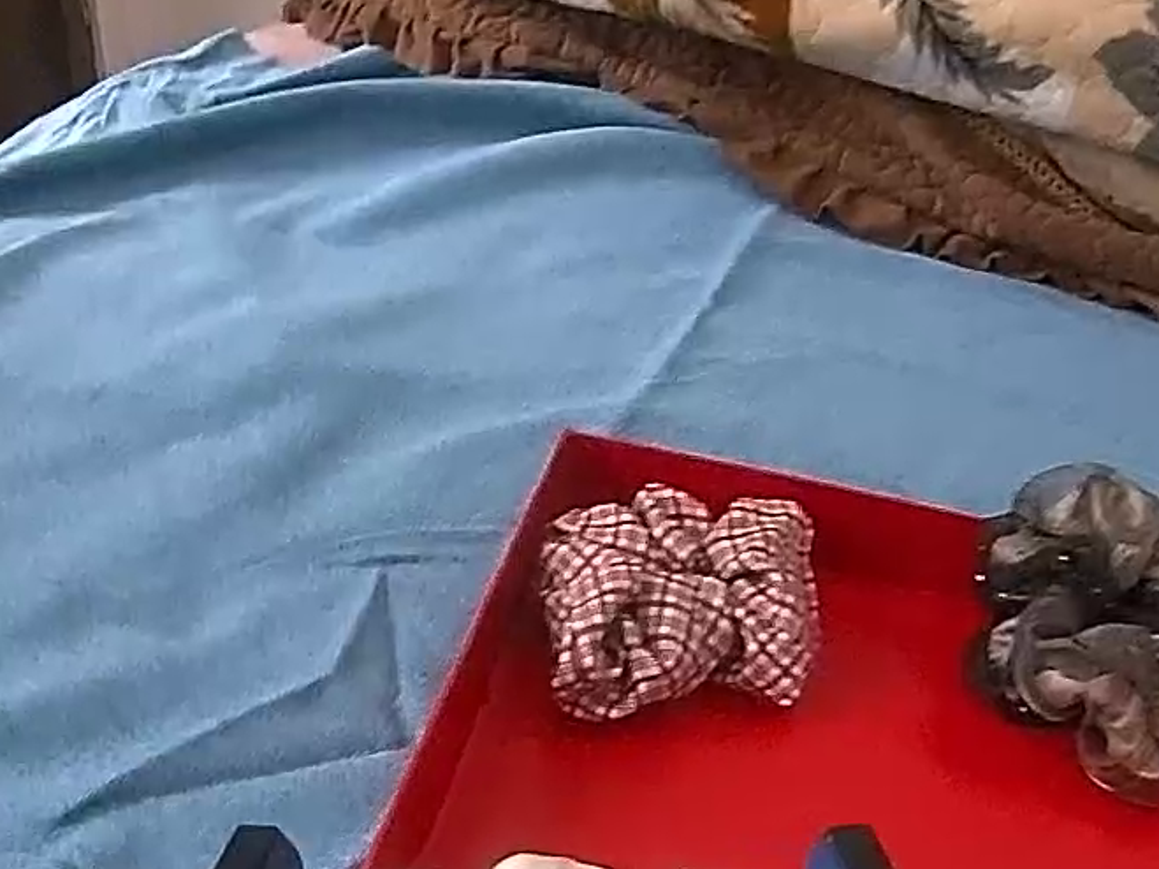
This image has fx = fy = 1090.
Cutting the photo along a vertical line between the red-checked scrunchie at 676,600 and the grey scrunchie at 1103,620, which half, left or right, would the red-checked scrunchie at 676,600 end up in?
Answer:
left
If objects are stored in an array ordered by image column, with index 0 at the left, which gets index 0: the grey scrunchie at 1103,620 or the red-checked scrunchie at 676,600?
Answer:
the red-checked scrunchie
